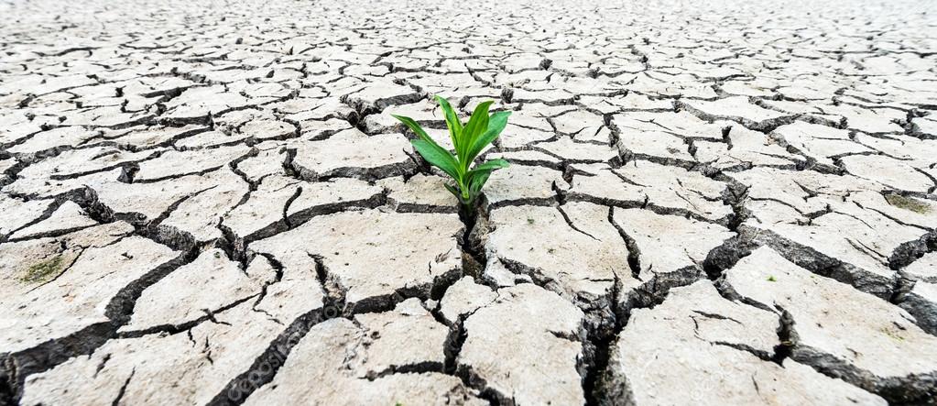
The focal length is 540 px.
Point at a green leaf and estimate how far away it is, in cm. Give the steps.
Location: (473, 131)
Edge pixels: (462, 166), (485, 102)
Size in the image = sqrt((485 - 462)**2 + (166 - 102)**2) = 68 px
Actual size ~ 8.6 cm
Distance from the camera = focal length * actual size / size in the image = 540 * 8.6 / 68 = 68.3 cm
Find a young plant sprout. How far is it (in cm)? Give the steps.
Location: (463, 148)
Edge pixels: (447, 100), (472, 206)
Size in the image = sqrt((472 - 447)**2 + (206 - 100)**2) = 109 px
Actual size ~ 13.9 cm
Distance from the camera = focal length * actual size / size in the image = 540 * 13.9 / 109 = 68.9 cm
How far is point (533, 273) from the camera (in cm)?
59.1
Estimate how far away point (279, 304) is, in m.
0.54
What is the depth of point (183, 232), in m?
0.65
